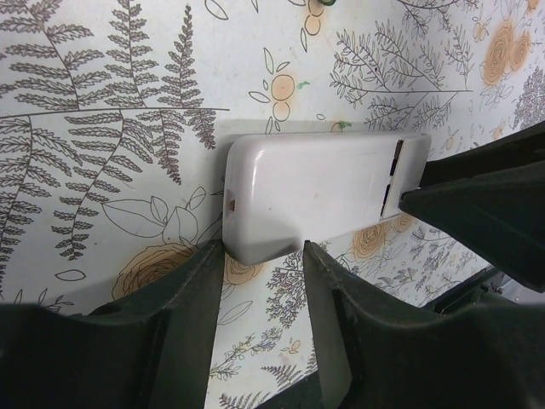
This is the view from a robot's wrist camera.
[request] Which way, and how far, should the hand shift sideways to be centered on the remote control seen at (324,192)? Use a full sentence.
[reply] Laterally, the remote control seen at (324,192) lies away from the gripper tips by 2.8 cm to the right.
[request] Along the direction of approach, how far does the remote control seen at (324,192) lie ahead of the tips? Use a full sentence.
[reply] The gripper's remaining advance to be level with the remote control seen at (324,192) is 2.1 cm.
